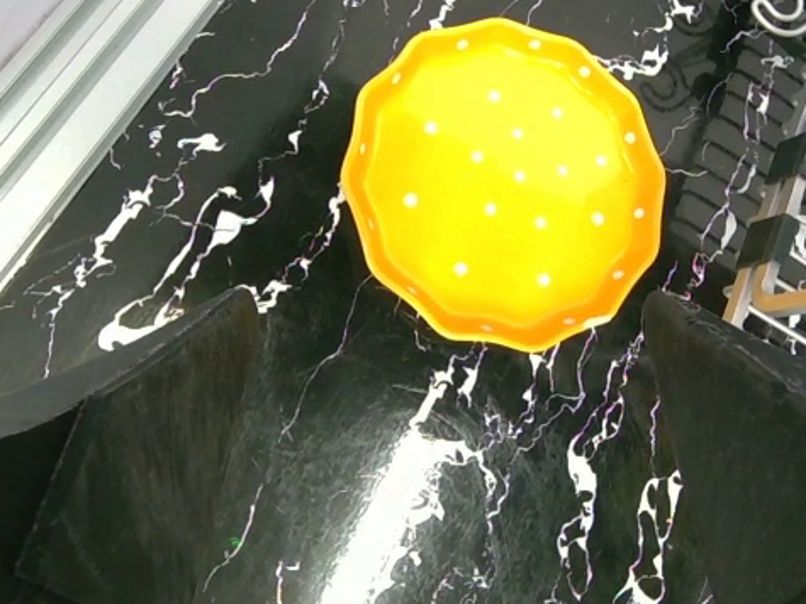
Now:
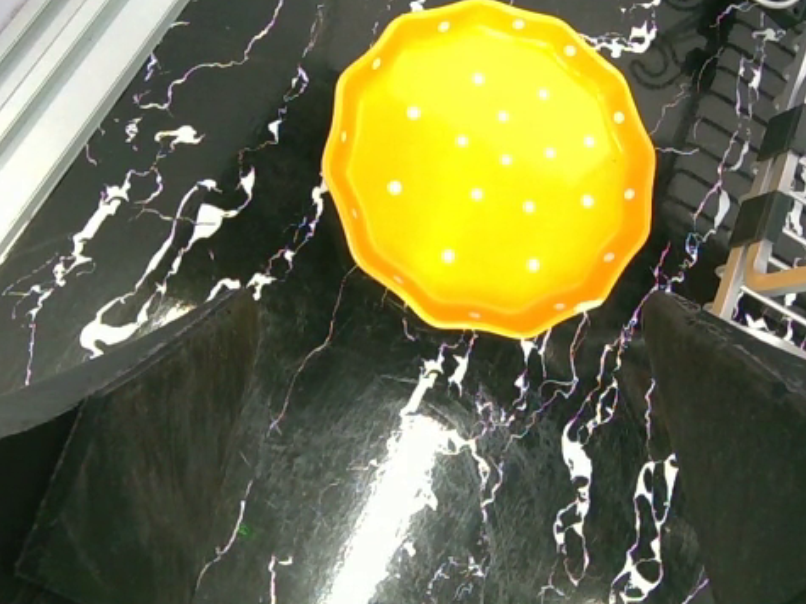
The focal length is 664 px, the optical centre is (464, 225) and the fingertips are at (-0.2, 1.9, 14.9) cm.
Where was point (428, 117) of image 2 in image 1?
[445, 133]
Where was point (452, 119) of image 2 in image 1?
[467, 135]
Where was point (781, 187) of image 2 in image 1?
[789, 210]
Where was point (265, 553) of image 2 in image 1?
[273, 559]
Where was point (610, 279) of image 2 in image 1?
[618, 296]
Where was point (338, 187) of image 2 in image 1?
[356, 198]
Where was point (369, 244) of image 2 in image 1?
[384, 255]
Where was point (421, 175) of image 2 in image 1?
[436, 189]
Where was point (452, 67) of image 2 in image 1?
[469, 84]
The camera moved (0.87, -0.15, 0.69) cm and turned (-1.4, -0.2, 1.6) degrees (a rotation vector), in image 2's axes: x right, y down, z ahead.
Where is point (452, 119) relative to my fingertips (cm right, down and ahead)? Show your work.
In image 1: (467, 135)
Lens distortion: small
Without the rotation = (467, 135) rotated by (1.4, 0.2, -1.6) degrees = (467, 118)
Parallax in x = 467 - 452 = 15 px
Pixels from centre = 467 - 464 = 3 px
Depth = (focal length * move right - pixels from centre * move ahead) / parallax = (664 * 0.87 - 3 * 0.69) / 15 = (577.68 - 2.07) / 15 = 575.61 / 15 = 38.4 cm
Right of the camera = (x - centre x) * depth / focal length = (452 - 464) * 38.4 / 664 = -0.7 cm
Down from the camera = (y - centre y) * depth / focal length = (119 - 225) * 38.4 / 664 = -6.1 cm
From the fingertips = (right, down, depth) - fingertips = (-0.7, -6.1, 38.4) - (-0.2, 1.9, 14.9) = (-0.5, -8.0, 23.5) cm
If I closed now, would that point be between the fingertips? no
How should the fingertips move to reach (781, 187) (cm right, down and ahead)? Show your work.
In image 1: (789, 210)
Lens distortion: small
Without the rotation = (789, 210) rotated by (1.4, 0.2, -1.6) degrees = (791, 185)
Parallax in x = 791 - 781 = 10 px
Pixels from centre = 791 - 464 = 327 px
Depth = (focal length * move right - pixels from centre * move ahead) / parallax = (664 * 0.87 - 327 * 0.69) / 10 = (577.68 - 225.63) / 10 = 352.05 / 10 = 35.2 cm
Right of the camera ≈ 17.0 cm
Down from the camera ≈ -2.0 cm
From the fingertips = (right, down, depth) - fingertips = (17.0, -2.0, 35.2) - (-0.2, 1.9, 14.9) = (17.2, -3.9, 20.3) cm
If I closed now, would that point be between the fingertips? no
